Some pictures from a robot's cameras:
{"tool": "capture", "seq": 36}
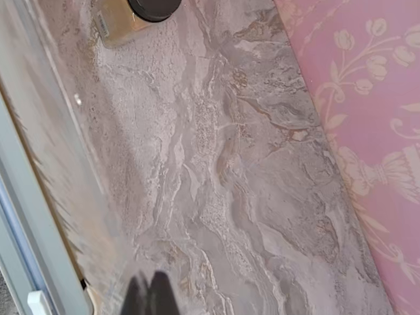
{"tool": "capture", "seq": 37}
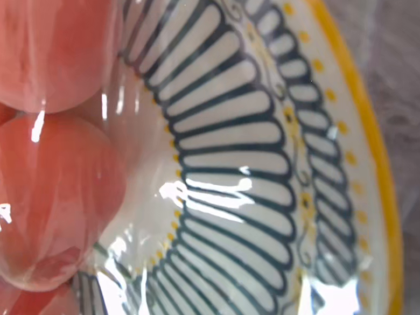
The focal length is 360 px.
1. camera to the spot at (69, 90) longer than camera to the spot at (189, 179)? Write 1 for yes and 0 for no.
0
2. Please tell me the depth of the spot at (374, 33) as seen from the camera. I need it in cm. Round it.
9 cm.
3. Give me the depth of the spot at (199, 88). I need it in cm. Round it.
11 cm.
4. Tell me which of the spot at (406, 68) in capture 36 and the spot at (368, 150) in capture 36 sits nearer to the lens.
The spot at (406, 68) in capture 36.
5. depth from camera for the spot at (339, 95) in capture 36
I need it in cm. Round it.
47 cm.
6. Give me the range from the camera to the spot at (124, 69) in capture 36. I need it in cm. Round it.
35 cm.
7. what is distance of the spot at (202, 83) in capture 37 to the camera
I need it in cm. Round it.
11 cm.
